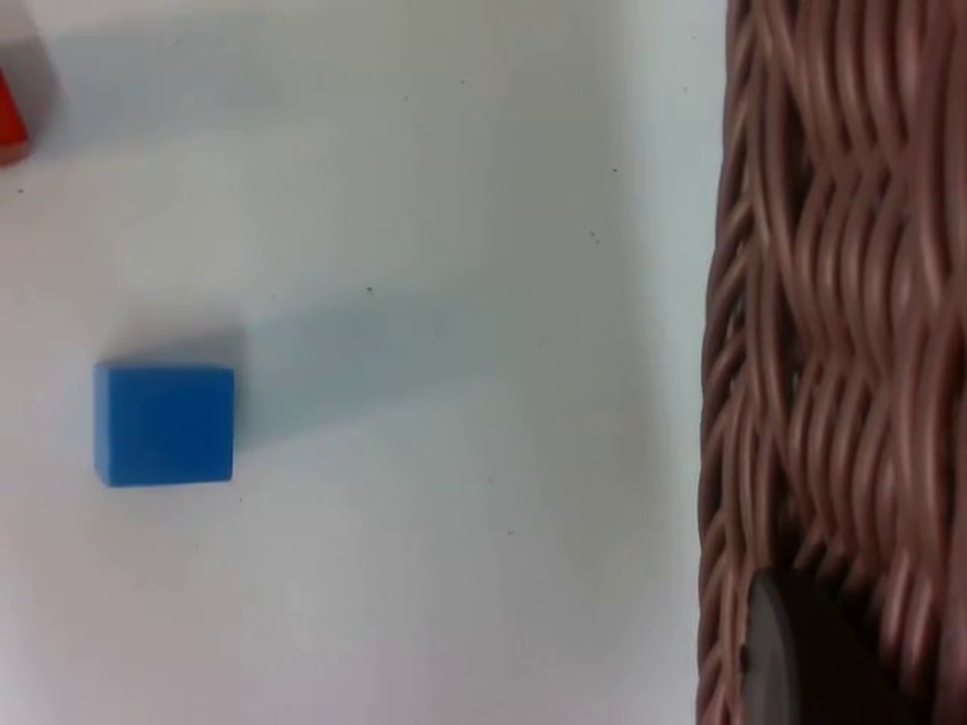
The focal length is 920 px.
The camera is 26.1 cm above the table.
